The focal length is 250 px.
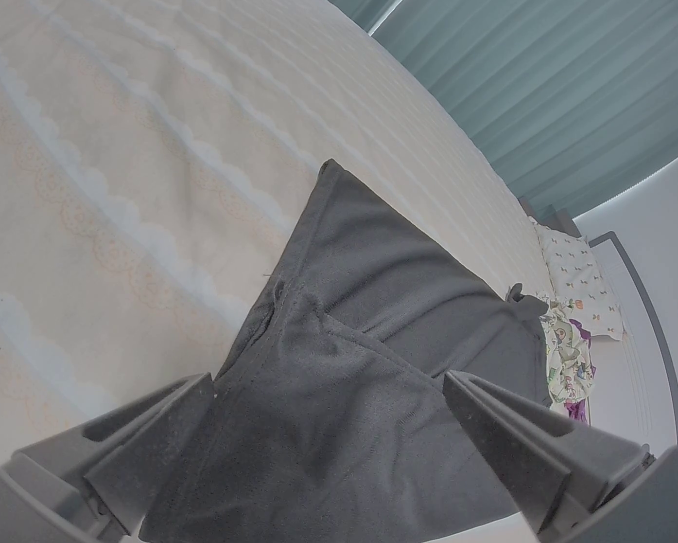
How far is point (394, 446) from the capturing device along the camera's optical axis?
0.486ft

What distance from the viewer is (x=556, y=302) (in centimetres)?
61.0

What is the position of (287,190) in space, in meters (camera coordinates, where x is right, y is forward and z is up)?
(-0.040, 0.188, 0.063)

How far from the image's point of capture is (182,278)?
117mm

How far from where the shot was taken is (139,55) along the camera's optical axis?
135 millimetres

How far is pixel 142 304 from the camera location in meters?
0.10

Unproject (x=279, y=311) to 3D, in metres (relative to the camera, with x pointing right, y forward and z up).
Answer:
(-0.033, 0.139, -0.022)

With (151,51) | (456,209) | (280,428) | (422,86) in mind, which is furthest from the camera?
(422,86)

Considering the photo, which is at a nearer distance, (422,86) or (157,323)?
(157,323)

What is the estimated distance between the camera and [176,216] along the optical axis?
12.5 centimetres

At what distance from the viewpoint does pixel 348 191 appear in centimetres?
22.3

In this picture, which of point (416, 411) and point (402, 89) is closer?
point (416, 411)

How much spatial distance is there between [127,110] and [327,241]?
177mm

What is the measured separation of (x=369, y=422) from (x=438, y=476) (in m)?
0.09

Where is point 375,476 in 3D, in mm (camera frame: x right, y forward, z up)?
(24, 132, -127)

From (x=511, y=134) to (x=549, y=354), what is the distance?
1350mm

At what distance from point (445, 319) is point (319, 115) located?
26.6cm

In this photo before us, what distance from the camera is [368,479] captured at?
12.8 centimetres

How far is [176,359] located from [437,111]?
1.03 meters

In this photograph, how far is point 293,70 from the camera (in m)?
0.28

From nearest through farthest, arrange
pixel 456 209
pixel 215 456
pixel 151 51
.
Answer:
pixel 215 456 < pixel 151 51 < pixel 456 209

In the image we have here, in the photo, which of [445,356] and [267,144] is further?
[445,356]

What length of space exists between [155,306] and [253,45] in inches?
13.61
